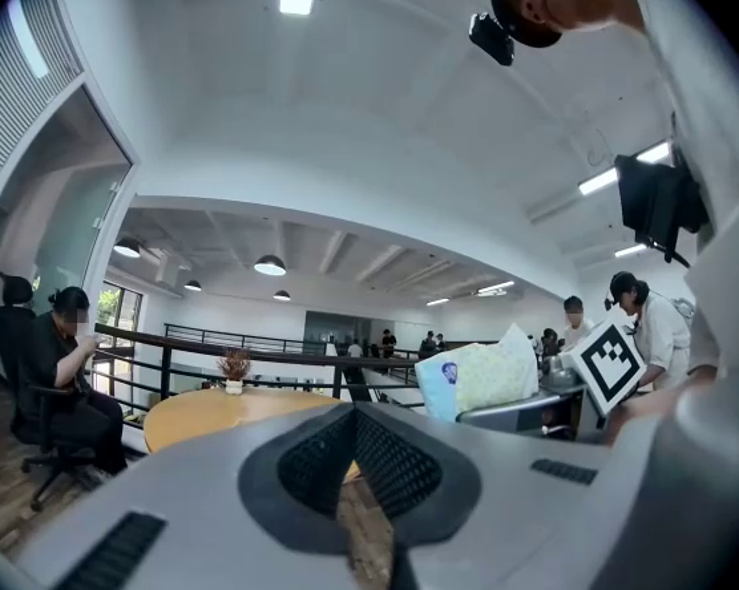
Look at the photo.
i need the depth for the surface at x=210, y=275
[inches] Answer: 179.6
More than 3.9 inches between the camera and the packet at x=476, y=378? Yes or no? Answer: Yes
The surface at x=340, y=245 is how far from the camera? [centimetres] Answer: 467.1
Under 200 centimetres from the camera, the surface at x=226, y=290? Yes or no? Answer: No
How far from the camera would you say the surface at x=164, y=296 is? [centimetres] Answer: 394.9
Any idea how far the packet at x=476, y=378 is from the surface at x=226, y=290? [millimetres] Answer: 6046
